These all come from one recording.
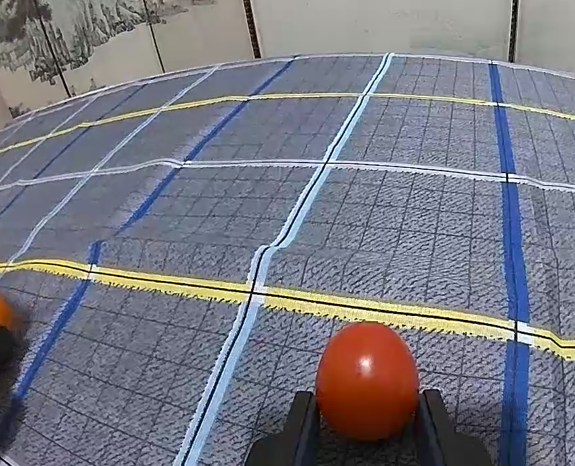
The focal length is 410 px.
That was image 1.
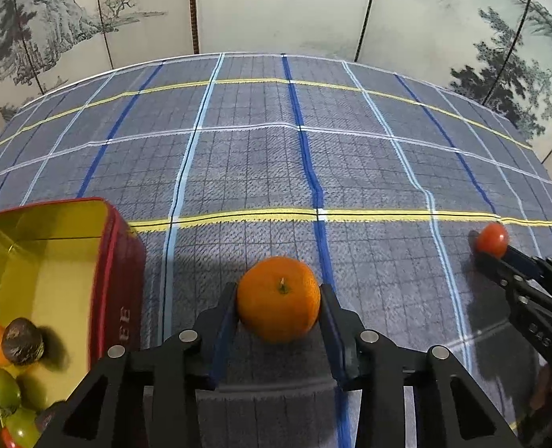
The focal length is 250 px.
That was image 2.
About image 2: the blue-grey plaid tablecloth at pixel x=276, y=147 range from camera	20.8 centimetres.
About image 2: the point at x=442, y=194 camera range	19.7 centimetres.
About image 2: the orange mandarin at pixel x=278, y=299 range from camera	9.2 centimetres.
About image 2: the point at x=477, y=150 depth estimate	25.7 centimetres.
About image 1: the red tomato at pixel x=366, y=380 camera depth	9.6 centimetres.
